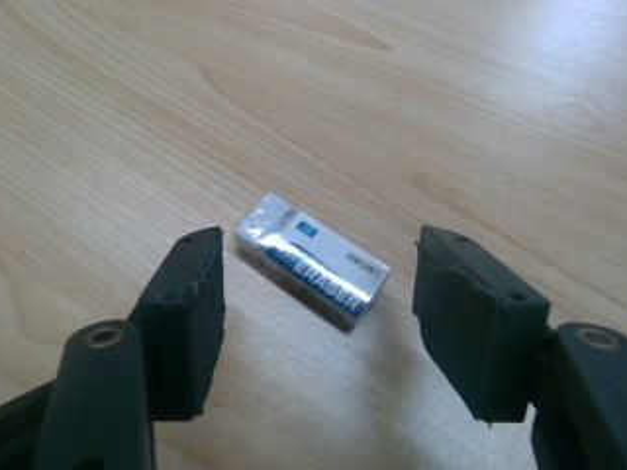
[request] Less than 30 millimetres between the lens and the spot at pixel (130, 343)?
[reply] Nope
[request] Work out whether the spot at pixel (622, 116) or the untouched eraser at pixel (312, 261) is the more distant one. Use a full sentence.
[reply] When the spot at pixel (622, 116) and the untouched eraser at pixel (312, 261) are compared by camera distance, the farther is the spot at pixel (622, 116).
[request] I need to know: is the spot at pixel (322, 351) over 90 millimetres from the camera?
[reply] Yep
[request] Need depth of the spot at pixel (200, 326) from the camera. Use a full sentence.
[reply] In camera coordinates, the spot at pixel (200, 326) has a depth of 75 millimetres.
